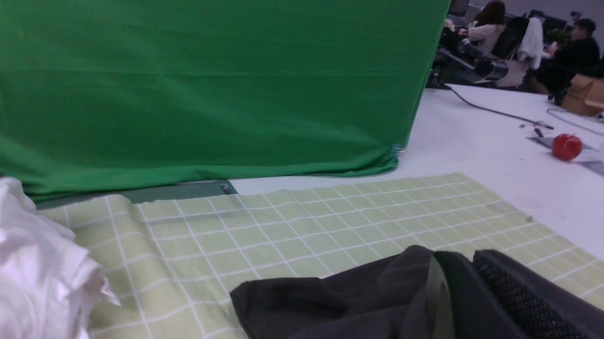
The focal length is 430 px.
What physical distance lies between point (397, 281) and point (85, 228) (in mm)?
381

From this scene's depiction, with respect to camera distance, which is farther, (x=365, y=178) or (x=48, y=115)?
(x=365, y=178)

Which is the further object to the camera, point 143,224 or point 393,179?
point 393,179

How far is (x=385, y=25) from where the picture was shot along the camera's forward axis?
2.332 feet

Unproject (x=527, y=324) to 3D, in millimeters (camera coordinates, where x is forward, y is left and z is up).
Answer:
(89, -47, -31)

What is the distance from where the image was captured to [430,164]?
1.01 m

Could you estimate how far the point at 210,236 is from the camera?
56.8cm

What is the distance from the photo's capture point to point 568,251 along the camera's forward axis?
0.78m

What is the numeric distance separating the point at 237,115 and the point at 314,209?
19.6 cm

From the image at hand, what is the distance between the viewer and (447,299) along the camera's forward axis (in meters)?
0.10

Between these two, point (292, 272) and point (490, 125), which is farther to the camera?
point (490, 125)

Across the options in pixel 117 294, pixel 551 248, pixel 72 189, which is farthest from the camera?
pixel 551 248

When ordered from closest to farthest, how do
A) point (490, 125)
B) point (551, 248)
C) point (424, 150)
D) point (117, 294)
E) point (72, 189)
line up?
point (117, 294)
point (72, 189)
point (551, 248)
point (424, 150)
point (490, 125)

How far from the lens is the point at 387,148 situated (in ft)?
2.87

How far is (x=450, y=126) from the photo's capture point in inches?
52.54

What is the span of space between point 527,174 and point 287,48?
78.3cm

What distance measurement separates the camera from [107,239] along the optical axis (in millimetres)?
498

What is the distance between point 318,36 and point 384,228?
326 millimetres

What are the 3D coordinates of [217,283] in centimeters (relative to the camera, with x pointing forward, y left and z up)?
(49.3, 9.9, -12.6)

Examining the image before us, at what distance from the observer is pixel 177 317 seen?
432 mm

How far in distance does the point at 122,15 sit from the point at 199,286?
33.5cm

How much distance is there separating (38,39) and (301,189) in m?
0.43

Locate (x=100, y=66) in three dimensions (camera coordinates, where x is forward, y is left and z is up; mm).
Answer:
(532, 251, 135)
